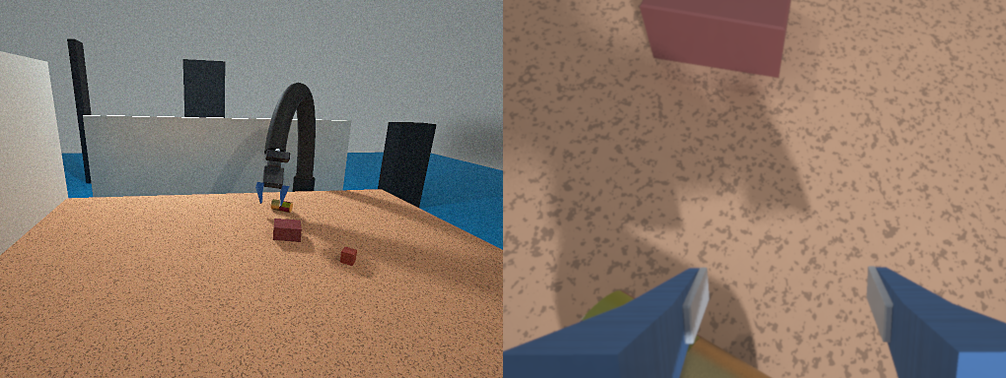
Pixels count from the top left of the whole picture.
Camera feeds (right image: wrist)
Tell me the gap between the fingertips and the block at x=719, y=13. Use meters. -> 0.126 meters, roughly.
